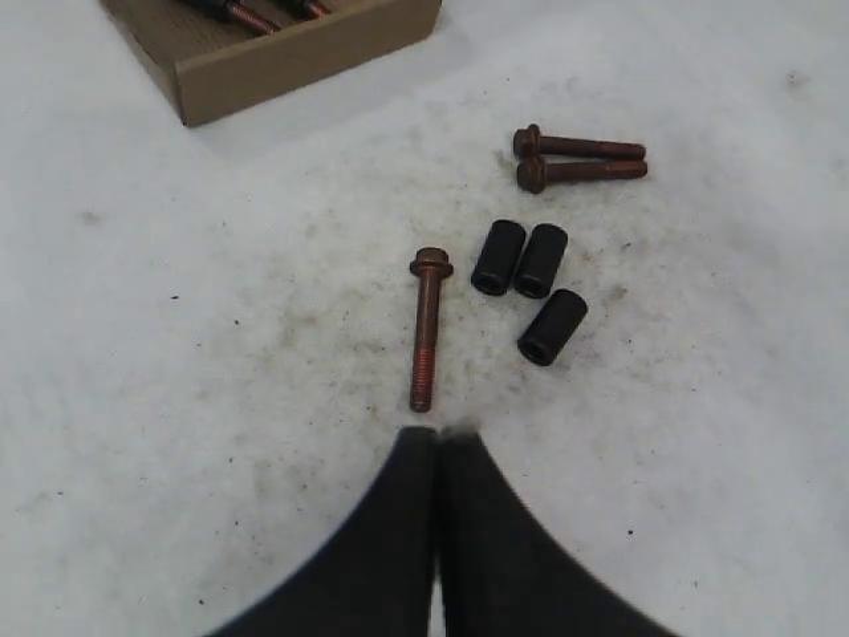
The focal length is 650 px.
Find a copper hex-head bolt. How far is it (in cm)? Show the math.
Pixel: (431, 266)
Opposite edges: (431, 247), (431, 401)
Size in the image = 401 - 247 = 154 px
Real size ~ 6.9 cm
Depth = focal length * real size / size in the image = 650 * 6.9 / 154 = 29.1 cm
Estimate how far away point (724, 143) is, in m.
0.38
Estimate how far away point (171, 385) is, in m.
0.26
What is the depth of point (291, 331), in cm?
28.2
